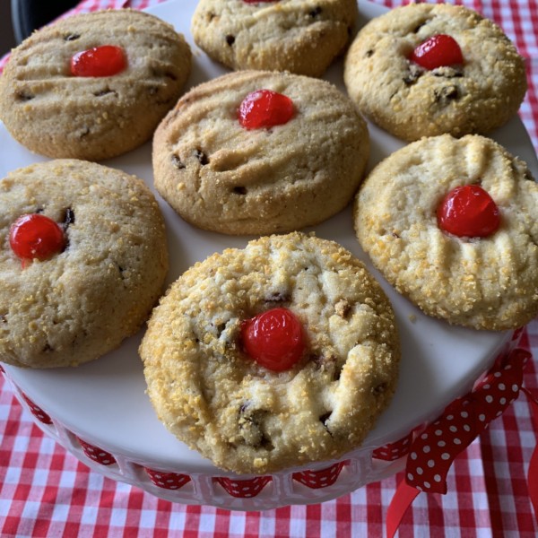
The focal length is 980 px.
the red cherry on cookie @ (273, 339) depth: 0.28 metres
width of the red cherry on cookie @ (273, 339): 0.02 metres
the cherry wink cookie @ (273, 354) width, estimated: 0.07 metres
